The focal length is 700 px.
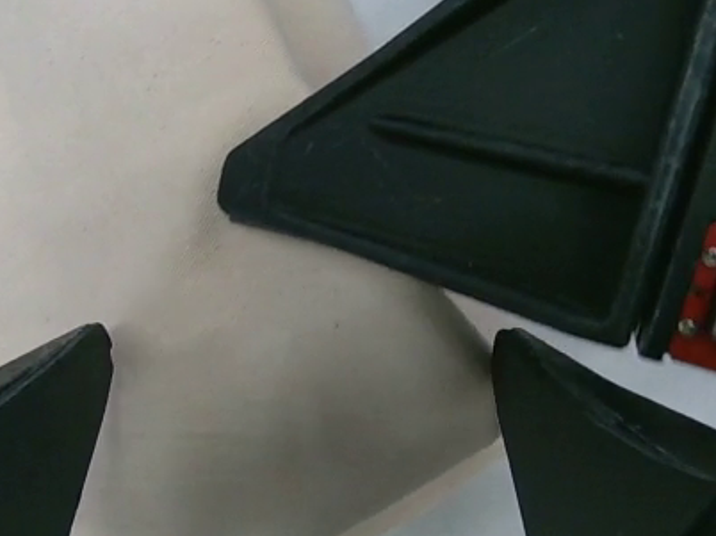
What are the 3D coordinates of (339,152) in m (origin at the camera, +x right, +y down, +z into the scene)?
(-0.004, -0.022, 0.134)

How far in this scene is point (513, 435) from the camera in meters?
0.136

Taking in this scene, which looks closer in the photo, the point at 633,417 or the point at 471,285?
the point at 633,417

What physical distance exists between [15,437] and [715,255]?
0.103 metres

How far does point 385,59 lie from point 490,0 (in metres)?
0.020

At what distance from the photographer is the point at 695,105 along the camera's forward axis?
0.318 ft

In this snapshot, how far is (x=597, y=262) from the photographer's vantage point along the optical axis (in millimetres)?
114

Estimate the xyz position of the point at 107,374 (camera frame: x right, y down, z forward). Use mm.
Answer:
(-53, 23, 146)

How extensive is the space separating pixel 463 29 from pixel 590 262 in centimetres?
4.5

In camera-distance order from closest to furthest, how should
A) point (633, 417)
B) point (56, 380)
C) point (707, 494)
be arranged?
point (707, 494)
point (633, 417)
point (56, 380)

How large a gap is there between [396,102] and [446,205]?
0.021m

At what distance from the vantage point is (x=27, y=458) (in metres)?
0.107

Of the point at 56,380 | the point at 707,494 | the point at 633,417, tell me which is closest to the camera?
the point at 707,494

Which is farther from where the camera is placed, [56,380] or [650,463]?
[56,380]

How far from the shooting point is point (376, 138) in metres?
0.131

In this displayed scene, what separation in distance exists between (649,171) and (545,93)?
0.021 meters

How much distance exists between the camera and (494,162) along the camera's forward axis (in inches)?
4.77

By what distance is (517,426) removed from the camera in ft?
0.443

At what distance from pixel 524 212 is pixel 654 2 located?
0.123 feet

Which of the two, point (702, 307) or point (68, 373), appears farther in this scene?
point (68, 373)

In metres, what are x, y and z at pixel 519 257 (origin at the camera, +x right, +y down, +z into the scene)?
(0.027, -0.002, 0.120)

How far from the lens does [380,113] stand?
0.130 meters

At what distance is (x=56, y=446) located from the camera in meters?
0.118
